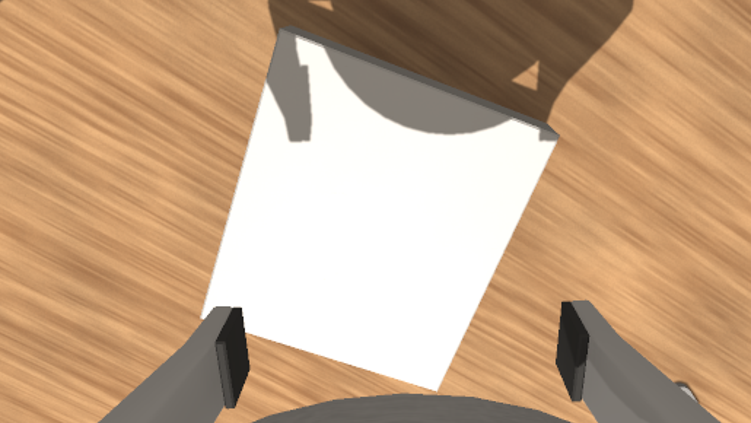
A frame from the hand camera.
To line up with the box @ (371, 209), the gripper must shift left.
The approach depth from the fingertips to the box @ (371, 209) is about 0.084 m.
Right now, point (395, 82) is 0.099 m from the gripper tips.
